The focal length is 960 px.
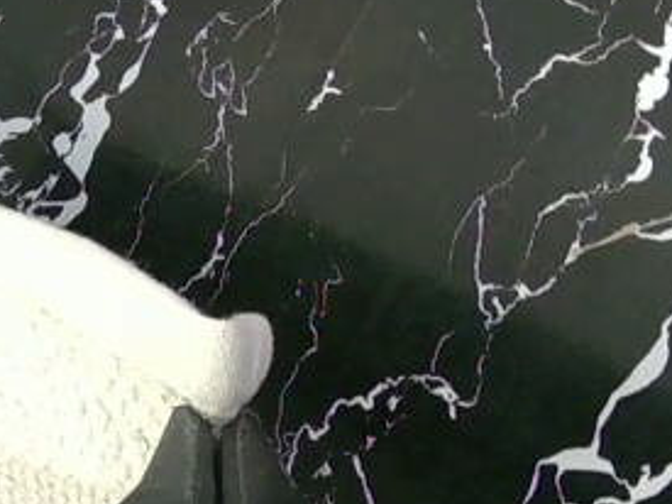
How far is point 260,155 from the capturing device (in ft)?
1.046

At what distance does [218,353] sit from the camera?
0.142 meters

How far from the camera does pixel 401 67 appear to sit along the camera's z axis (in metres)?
0.321

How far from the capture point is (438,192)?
1.010 feet

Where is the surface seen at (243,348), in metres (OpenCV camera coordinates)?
(-0.014, 0.015, 0.144)

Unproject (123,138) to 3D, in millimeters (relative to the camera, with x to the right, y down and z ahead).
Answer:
(-73, -39, 327)

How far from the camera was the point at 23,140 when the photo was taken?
0.331 metres

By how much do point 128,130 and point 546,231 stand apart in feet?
0.466

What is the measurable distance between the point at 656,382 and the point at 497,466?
0.051 meters

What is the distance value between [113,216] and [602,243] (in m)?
0.156

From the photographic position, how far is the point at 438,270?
0.301 m

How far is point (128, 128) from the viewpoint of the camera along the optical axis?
32.7 cm

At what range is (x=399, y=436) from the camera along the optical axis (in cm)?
28.9

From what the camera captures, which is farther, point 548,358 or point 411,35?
point 411,35

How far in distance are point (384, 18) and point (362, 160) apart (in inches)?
1.97

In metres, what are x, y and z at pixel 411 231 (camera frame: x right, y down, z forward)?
(0.023, -0.006, 0.306)

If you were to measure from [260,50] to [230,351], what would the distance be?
205mm

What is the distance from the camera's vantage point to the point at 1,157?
0.330 metres

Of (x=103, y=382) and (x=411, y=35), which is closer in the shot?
(x=103, y=382)

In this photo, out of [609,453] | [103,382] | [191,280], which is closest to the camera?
[103,382]

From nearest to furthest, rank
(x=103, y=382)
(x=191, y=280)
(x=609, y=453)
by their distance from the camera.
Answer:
(x=103, y=382) → (x=609, y=453) → (x=191, y=280)
